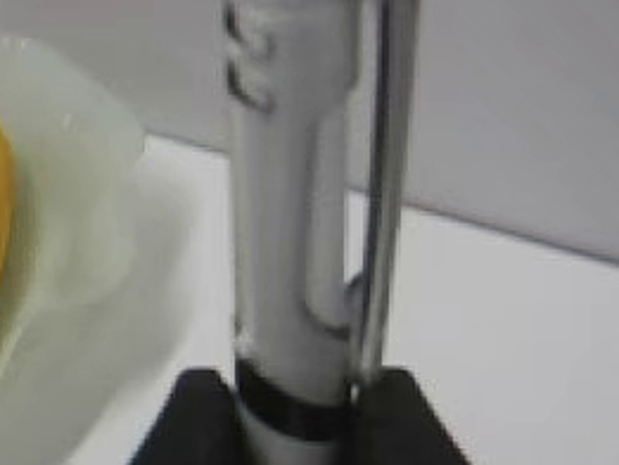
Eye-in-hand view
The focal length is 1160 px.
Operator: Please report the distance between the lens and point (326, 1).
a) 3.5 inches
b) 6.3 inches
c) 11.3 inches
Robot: a) 3.5 inches
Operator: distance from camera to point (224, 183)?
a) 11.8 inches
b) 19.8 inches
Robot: b) 19.8 inches
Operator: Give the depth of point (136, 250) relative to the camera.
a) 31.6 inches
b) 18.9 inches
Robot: b) 18.9 inches
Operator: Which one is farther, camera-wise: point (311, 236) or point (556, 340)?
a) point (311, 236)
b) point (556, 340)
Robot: b) point (556, 340)
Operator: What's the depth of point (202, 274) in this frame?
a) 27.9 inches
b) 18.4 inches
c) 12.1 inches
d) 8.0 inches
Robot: b) 18.4 inches
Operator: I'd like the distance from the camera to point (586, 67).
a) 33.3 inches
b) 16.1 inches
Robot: b) 16.1 inches
